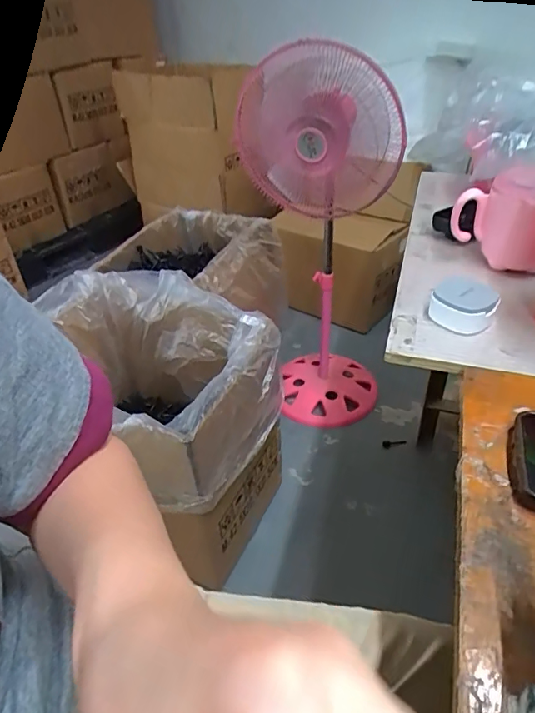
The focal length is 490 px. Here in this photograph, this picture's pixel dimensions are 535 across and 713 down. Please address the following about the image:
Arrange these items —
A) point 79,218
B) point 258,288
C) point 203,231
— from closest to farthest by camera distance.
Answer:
1. point 258,288
2. point 203,231
3. point 79,218

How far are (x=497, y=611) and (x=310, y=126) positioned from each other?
947mm

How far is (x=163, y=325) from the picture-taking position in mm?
981

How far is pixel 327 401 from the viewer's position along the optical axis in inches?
54.34

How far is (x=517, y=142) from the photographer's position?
0.49m

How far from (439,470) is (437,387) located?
20.4 cm

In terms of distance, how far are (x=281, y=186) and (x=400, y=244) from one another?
0.51 m

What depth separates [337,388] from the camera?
55.19 inches

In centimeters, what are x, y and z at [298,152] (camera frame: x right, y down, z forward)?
(6.4, -42.2, 102.0)

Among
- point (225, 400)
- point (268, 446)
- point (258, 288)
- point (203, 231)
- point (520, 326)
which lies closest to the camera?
point (520, 326)

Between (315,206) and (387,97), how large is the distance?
0.892ft

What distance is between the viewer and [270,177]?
116.1 cm

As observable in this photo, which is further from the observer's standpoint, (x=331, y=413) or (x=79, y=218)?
(x=79, y=218)

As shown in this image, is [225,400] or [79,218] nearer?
[225,400]

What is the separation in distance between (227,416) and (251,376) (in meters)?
0.08

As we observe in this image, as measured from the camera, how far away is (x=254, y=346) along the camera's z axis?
854 millimetres

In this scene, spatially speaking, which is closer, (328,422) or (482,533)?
(482,533)

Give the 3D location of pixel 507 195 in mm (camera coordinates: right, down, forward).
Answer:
(236, -158, 485)

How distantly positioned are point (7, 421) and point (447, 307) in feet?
1.18

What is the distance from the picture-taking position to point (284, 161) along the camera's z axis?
42.52 inches

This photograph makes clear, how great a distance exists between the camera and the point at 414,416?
1.33 meters

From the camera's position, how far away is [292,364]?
1511mm

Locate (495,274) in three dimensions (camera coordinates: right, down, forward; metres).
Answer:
(0.237, -0.085, 0.514)
